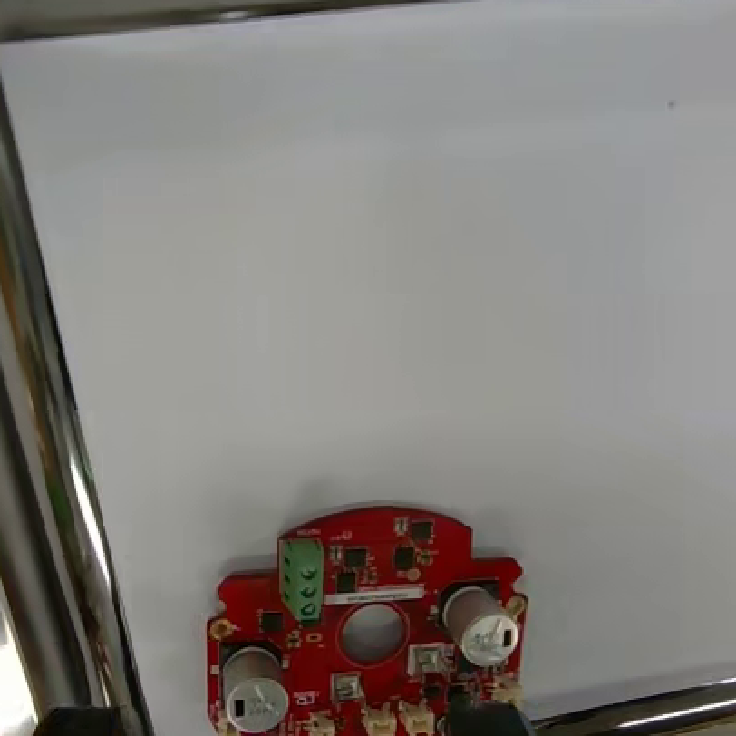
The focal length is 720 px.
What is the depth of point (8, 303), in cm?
15.3
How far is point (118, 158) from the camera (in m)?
0.15
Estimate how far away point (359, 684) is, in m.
0.20
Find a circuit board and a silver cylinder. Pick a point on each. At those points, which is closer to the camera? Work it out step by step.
Circuit board: at (338, 702), depth ≈ 20.1 cm
Silver cylinder: at (252, 689), depth ≈ 17.8 cm
Depths: 17.8 < 20.1
Answer: silver cylinder
